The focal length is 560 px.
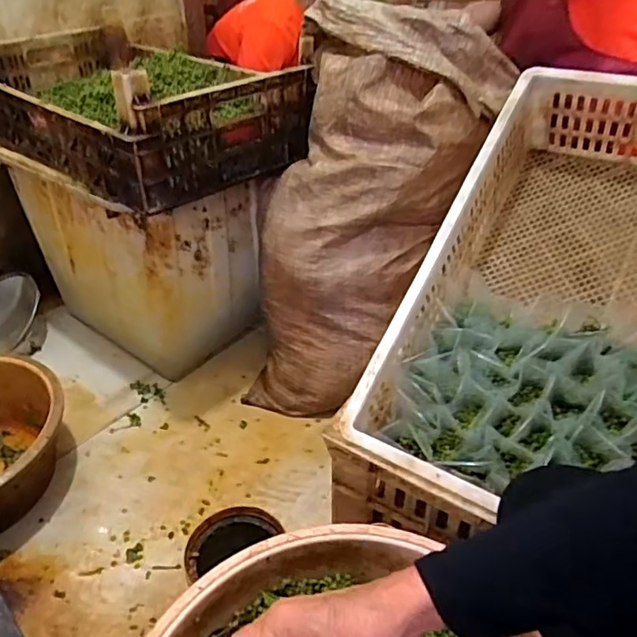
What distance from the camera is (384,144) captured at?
0.88 m

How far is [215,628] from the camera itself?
50.7cm

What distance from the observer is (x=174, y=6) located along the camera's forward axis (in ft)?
4.65

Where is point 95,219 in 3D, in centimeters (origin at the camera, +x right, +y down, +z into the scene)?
(-41.0, -18.0, 100.0)

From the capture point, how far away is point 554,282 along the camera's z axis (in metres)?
0.87

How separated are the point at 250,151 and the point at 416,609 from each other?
76.3 centimetres

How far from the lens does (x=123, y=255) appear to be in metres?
0.98

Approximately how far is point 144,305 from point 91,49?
691 millimetres

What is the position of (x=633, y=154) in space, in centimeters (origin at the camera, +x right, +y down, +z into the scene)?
(48.8, -25.5, 89.9)

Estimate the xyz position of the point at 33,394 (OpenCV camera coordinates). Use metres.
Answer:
(-0.554, 0.147, 1.055)

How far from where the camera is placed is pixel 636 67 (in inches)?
45.63

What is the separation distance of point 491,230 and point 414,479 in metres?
0.47

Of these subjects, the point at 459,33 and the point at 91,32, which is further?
the point at 91,32

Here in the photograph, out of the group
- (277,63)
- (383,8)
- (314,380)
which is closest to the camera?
(383,8)

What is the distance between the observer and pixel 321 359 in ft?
3.45

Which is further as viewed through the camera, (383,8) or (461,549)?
(383,8)

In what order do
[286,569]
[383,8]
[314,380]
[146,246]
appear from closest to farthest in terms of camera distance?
[286,569], [383,8], [146,246], [314,380]

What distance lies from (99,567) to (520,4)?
1.26 meters

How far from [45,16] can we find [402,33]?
83.6 centimetres

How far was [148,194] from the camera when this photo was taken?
0.81m

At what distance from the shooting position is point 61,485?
966mm

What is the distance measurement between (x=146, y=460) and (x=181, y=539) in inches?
7.43

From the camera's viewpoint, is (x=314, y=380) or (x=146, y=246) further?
(x=314, y=380)
